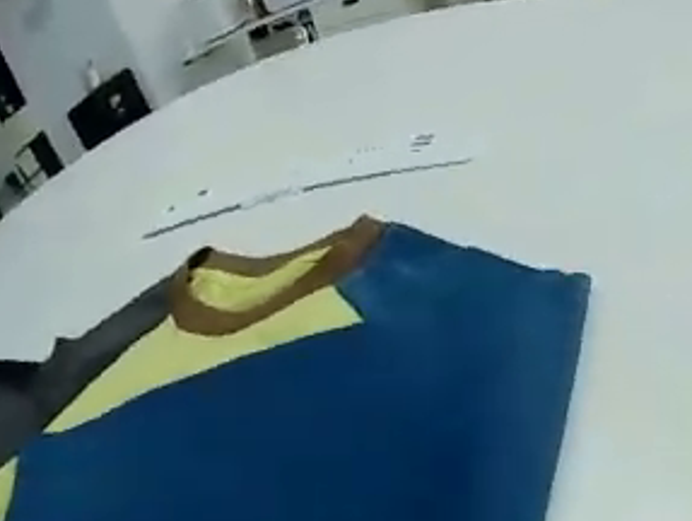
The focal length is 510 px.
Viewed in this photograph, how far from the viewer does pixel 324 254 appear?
26.2 cm

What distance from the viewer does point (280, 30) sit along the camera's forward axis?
3.534 metres

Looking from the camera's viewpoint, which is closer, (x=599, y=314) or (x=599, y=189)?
(x=599, y=314)

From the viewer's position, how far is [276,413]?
190 mm

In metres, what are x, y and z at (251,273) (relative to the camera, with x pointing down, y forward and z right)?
(0.005, 0.282, -0.052)

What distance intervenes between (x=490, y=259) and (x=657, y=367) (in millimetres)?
86

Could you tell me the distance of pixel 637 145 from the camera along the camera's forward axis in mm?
257

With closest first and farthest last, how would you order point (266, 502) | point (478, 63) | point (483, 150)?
1. point (266, 502)
2. point (483, 150)
3. point (478, 63)

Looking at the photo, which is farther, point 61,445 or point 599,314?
point 61,445

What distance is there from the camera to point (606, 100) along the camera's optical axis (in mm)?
319

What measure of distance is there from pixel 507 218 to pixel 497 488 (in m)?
0.144

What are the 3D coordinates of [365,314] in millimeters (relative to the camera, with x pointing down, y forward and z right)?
(23, 213, 8)

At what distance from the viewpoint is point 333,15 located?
2.088 m

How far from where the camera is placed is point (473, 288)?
199mm

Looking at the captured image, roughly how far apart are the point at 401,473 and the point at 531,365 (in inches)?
2.21

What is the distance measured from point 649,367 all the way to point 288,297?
0.541 feet

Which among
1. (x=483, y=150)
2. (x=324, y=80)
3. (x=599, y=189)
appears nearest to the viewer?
(x=599, y=189)

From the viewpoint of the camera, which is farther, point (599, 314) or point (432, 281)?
point (432, 281)

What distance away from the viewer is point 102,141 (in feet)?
8.145

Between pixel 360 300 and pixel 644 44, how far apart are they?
405 millimetres

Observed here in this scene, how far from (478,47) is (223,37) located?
2164 millimetres

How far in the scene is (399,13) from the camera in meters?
2.035

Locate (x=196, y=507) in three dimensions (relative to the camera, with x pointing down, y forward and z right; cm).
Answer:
(8.7, 17.2, -6.2)
